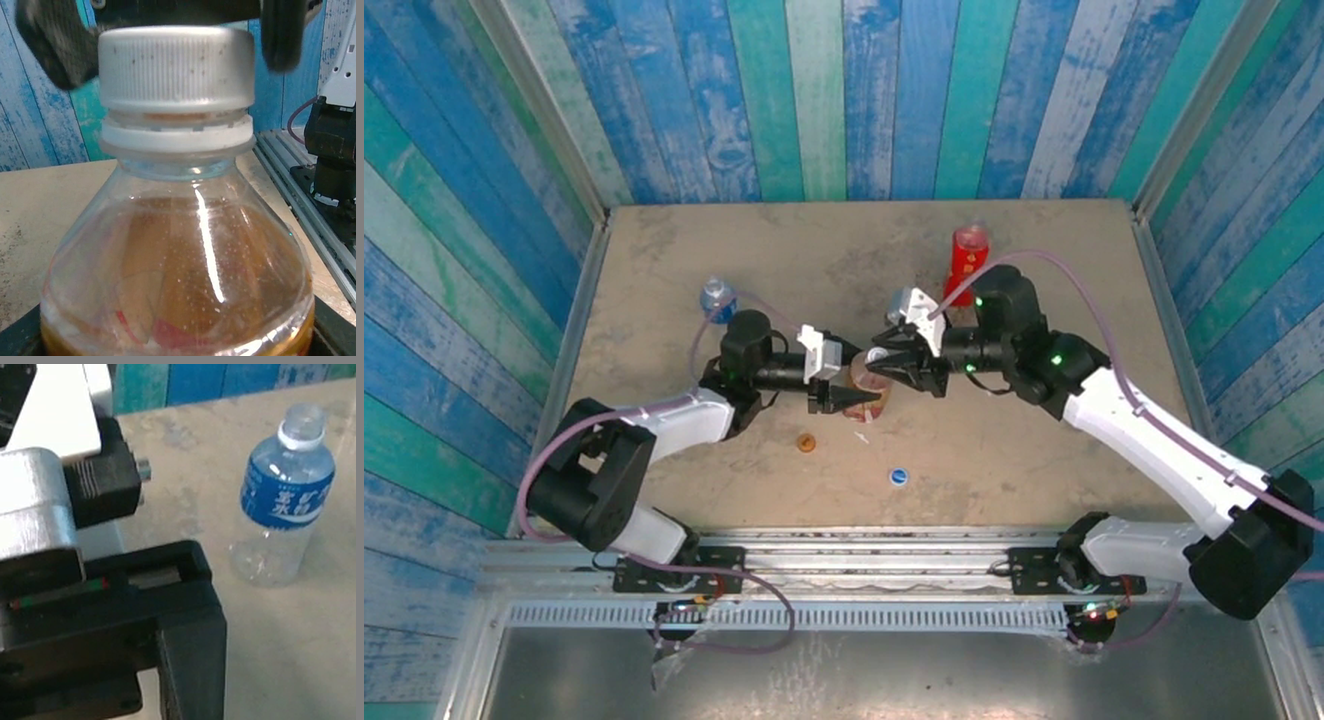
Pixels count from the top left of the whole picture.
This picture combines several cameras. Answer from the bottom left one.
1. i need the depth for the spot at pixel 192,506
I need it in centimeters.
56.4 centimeters
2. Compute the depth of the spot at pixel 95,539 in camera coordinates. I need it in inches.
7.1 inches
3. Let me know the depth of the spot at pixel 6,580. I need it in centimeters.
11.7 centimeters
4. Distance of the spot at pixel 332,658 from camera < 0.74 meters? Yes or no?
yes
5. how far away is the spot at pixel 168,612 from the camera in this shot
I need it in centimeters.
15.6 centimeters
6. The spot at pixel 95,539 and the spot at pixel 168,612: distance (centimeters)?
4.2 centimeters
